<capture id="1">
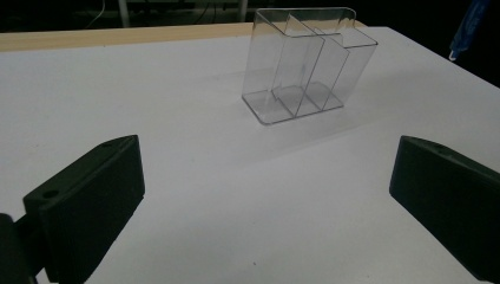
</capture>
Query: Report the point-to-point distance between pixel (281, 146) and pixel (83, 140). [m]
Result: 0.187
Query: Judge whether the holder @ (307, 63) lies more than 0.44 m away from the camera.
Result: No.
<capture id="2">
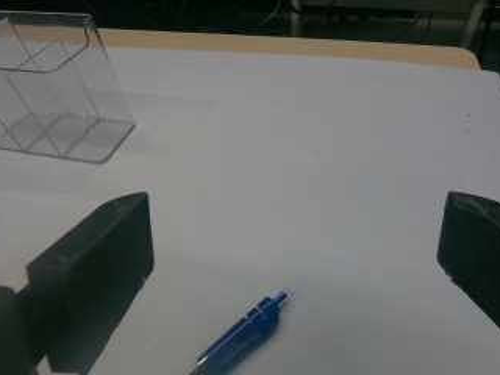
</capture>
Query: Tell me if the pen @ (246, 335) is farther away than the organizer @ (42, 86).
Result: No.
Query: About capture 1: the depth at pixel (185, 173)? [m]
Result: 0.224
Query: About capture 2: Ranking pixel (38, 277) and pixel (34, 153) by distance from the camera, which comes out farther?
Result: pixel (34, 153)
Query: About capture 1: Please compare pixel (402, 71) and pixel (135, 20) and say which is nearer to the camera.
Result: pixel (402, 71)
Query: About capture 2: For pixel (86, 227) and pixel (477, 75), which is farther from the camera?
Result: pixel (477, 75)
